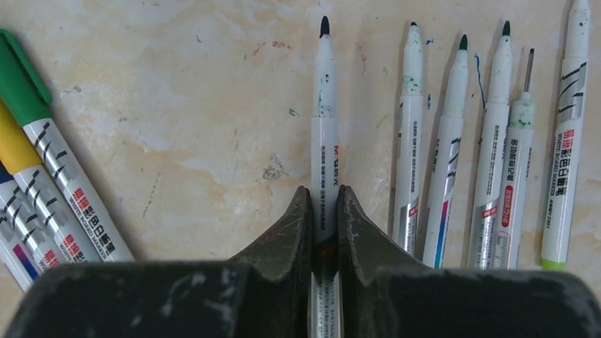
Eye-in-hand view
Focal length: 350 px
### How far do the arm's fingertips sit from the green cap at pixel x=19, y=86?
That's about 13.0 cm.

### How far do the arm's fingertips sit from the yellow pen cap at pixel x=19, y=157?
That's about 12.6 cm.

